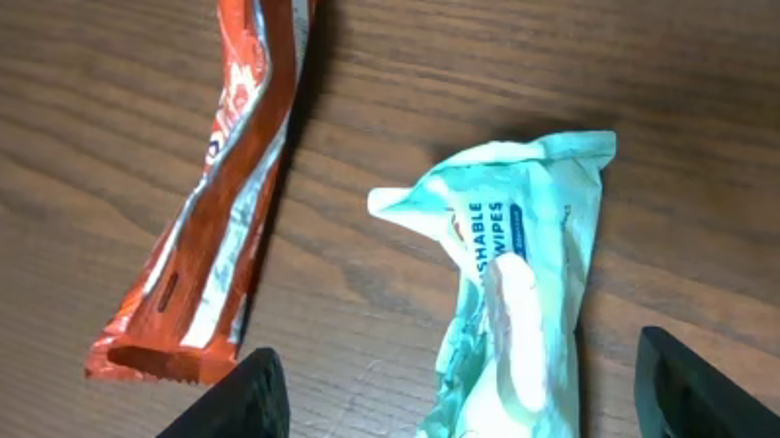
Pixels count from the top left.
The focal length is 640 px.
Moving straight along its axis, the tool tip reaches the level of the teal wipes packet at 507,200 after 98mm.
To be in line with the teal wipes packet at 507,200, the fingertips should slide 19mm right.
